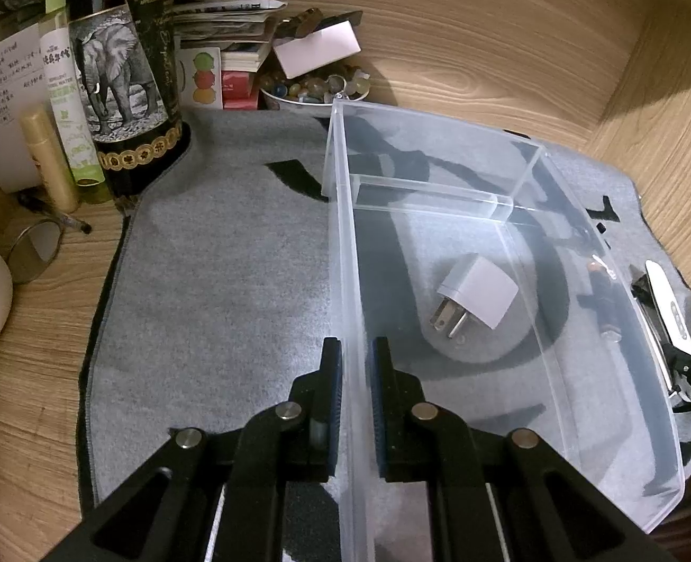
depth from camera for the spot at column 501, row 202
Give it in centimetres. 24.0 centimetres.
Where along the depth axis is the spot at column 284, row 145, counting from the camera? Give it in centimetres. 25.0 centimetres.
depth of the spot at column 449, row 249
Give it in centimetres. 22.4 centimetres.
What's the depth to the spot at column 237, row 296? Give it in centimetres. 17.9 centimetres.
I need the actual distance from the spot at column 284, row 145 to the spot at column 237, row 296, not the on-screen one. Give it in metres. 0.141 metres.
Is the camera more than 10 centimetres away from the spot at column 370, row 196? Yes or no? Yes.
